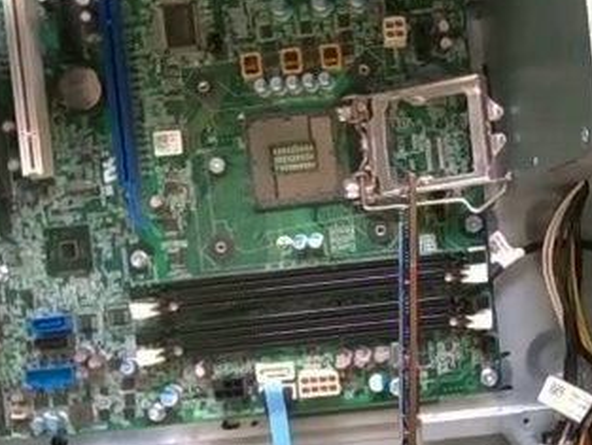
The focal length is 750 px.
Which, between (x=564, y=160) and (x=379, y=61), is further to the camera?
(x=379, y=61)

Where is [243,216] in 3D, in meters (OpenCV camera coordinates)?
(-0.024, -0.002, 0.354)

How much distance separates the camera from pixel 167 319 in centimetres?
34.5

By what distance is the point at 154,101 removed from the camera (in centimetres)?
36.1

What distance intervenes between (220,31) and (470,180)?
136 millimetres

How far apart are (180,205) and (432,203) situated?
0.117 metres

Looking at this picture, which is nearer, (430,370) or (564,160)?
(564,160)

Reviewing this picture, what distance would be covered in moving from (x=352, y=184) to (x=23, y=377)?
0.180 m

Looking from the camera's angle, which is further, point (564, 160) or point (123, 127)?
point (123, 127)

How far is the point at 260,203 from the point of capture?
35.1 centimetres

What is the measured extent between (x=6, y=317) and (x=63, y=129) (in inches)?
3.64

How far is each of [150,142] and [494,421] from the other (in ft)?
0.687

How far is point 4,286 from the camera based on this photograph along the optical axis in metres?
0.363

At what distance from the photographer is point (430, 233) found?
345 mm

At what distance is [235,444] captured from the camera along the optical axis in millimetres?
364

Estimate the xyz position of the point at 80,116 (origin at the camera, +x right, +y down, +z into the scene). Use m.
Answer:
(-0.100, -0.049, 0.364)

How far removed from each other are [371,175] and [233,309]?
8.9cm

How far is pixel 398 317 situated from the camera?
1.114ft

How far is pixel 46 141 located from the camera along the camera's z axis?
35.9cm

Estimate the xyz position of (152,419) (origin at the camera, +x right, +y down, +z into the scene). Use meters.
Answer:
(-0.067, 0.093, 0.352)

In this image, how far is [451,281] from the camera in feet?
1.111
